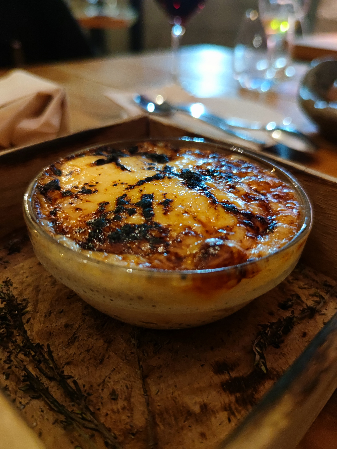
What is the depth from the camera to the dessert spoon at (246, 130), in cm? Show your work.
Opposite edges: (140, 94), (314, 153)
Physical span across the line of sight ≈ 19.3 cm
Apparent span = √((314 - 140)² + (153 - 94)²) = 184 px
Focal length ≈ 310 px
Depth = focal length × physical span / apparent span = 310 × 19.3 / 184 = 32.5 cm
